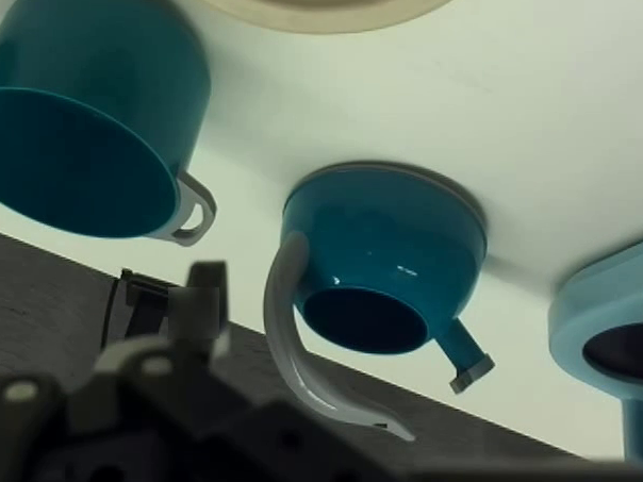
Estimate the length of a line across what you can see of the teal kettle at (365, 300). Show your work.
Actual span ≈ 11.3 cm
Edges: (263, 305), (470, 295)
Span in pixels = √((470 - 263)² + (305 - 295)²) = 207 px
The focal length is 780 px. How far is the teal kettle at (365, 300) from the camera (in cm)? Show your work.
Depth = focal length · actual span / span in pixels = 780 · 11.3 / 207 = 42.6 cm
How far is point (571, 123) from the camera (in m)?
0.379
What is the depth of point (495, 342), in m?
0.579
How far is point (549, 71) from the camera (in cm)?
35.6
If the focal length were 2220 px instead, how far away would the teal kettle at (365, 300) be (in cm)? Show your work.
Depth = focal length · actual span / span in pixels = 2220 · 11.3 / 207 = 121.2 cm
